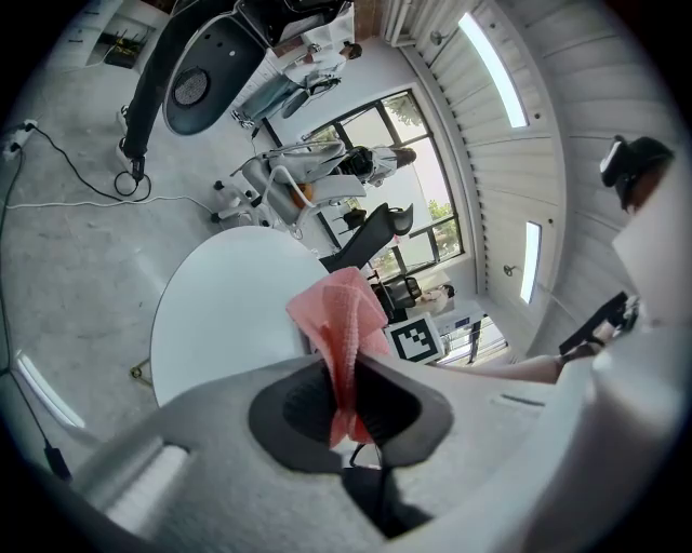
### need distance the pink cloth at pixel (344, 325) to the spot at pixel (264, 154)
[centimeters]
It's about 114.4 cm.

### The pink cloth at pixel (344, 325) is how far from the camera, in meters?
0.097 m or so.

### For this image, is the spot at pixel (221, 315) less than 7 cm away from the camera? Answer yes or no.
No

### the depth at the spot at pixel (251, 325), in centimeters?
I'd estimate 20.5 cm.

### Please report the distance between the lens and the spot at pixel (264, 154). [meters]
Estimated at 0.805 m.

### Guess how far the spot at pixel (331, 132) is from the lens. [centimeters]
Its depth is about 226.5 cm.

